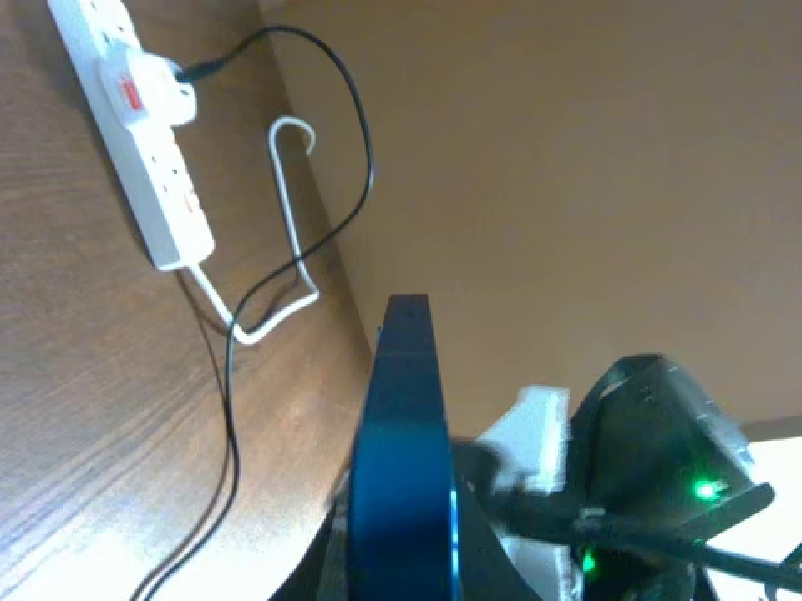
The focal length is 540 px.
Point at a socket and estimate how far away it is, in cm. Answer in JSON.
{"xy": [141, 102], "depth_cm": 36.1}
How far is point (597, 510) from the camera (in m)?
0.212
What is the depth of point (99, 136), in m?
0.381
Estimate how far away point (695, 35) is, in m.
0.693
